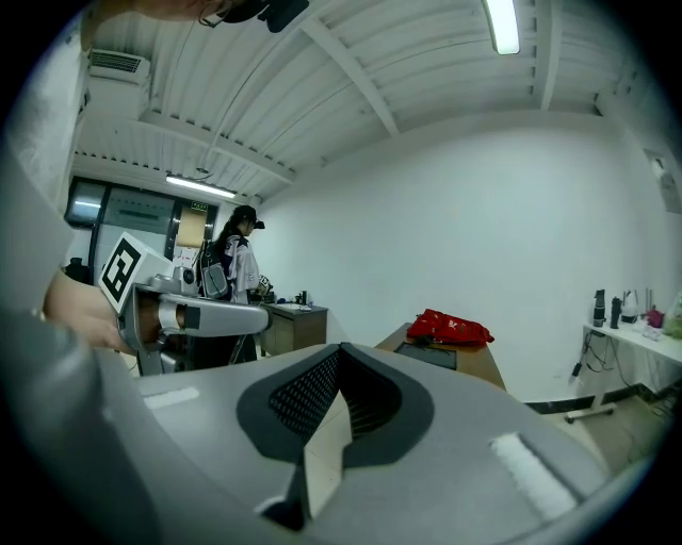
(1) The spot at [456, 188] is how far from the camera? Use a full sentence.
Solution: The spot at [456, 188] is at a depth of 1.09 m.
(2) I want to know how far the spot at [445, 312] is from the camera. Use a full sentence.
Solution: From the viewpoint of this photo, the spot at [445, 312] is 1.11 m away.
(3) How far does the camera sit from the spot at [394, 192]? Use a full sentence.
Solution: From the viewpoint of this photo, the spot at [394, 192] is 1.43 m away.
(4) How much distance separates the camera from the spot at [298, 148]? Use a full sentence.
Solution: In this image, the depth of the spot at [298, 148] is roughly 1.92 m.
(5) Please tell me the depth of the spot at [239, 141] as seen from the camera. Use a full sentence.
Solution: As far as I can tell, the spot at [239, 141] is 1.65 m from the camera.
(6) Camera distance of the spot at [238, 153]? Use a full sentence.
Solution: The scene depth at the spot at [238, 153] is 1.72 m.
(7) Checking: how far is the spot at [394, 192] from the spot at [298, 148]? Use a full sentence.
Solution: distance from the spot at [394, 192] to the spot at [298, 148] is roughly 1.56 m
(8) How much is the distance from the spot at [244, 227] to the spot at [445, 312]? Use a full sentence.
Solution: Between the spot at [244, 227] and the spot at [445, 312], the distance is 1.64 m.
